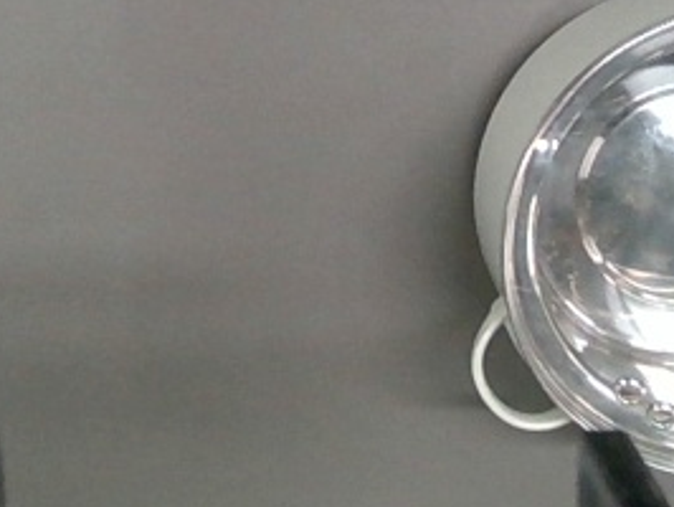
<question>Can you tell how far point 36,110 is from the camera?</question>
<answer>61.2 centimetres</answer>
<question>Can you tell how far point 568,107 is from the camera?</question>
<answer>47.2 centimetres</answer>
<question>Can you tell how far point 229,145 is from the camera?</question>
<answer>61.6 centimetres</answer>
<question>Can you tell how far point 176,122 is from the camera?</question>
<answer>61.2 centimetres</answer>
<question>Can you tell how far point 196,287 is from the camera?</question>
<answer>64.6 centimetres</answer>
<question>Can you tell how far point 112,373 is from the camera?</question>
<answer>66.7 centimetres</answer>
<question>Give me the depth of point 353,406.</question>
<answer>66.9 centimetres</answer>
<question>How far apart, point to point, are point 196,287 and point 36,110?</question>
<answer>15.2 centimetres</answer>
